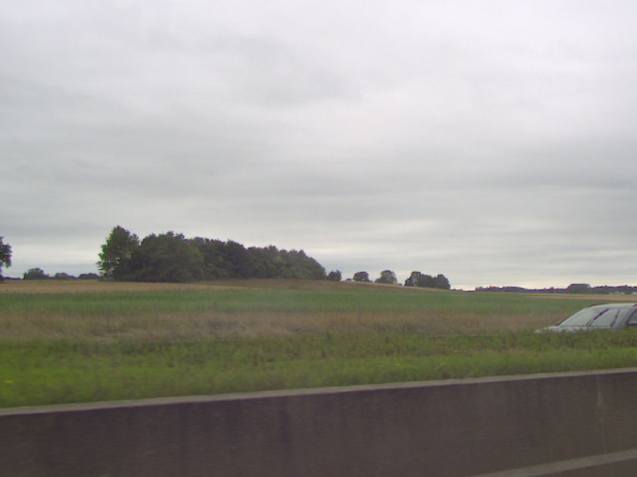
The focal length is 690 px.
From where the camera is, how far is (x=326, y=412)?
4019 millimetres

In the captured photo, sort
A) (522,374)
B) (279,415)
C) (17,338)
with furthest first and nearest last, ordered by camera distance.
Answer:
(17,338) > (522,374) > (279,415)

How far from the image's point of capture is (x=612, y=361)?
5956 millimetres

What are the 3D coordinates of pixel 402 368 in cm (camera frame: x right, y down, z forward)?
(60, 90, 496)

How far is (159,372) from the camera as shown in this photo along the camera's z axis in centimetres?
454

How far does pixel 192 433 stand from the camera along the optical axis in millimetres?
3646

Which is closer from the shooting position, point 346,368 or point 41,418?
point 41,418

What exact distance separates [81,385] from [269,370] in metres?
1.61

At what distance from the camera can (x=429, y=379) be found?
4.85 m

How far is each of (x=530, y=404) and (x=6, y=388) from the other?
3.49 m

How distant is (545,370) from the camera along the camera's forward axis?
211 inches

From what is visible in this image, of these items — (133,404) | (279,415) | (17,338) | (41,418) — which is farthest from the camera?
(17,338)

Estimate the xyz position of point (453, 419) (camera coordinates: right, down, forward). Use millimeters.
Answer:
(907, 1167, 4604)

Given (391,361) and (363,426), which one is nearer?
(363,426)

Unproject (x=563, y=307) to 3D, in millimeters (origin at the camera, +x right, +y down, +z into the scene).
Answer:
(14906, 4076, 42477)

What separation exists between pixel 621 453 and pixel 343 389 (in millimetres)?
2659

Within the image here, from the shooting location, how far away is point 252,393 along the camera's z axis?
4000 mm

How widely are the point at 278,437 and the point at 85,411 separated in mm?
1116

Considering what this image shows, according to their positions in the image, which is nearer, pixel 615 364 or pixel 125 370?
pixel 125 370

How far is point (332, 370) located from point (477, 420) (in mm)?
1056

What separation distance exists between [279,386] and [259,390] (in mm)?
128

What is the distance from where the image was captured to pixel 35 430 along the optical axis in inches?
125

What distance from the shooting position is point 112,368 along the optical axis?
4760 millimetres
